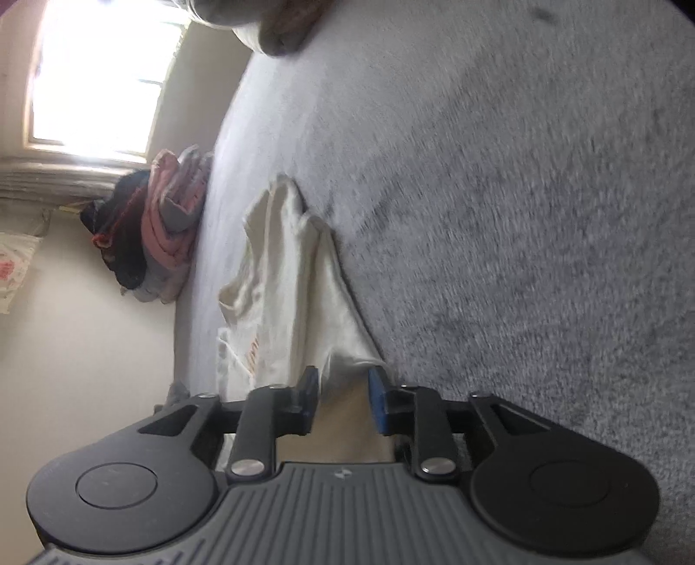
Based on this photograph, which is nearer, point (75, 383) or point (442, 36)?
point (442, 36)

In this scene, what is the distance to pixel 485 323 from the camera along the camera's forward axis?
0.126 meters

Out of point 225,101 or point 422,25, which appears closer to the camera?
point 422,25

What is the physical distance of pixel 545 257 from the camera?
0.343ft

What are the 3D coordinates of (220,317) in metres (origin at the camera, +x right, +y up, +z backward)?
(-0.231, -0.043, -0.579)

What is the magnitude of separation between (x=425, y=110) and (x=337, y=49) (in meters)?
0.232

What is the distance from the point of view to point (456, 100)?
0.150 metres

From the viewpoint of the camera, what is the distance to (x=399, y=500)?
48 millimetres

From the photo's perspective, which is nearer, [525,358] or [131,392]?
[525,358]

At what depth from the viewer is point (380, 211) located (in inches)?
7.89

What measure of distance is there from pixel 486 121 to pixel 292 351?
0.621 feet

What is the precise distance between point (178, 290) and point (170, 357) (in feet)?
2.639

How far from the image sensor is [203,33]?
1.559 metres

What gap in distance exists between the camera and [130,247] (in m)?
1.119

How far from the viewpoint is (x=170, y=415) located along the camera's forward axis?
0.075m

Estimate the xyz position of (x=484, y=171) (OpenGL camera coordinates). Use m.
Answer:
(0.066, 0.057, -0.133)

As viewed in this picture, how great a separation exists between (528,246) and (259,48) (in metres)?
0.620

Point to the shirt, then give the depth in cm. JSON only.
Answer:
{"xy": [295, 278], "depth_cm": 25.1}
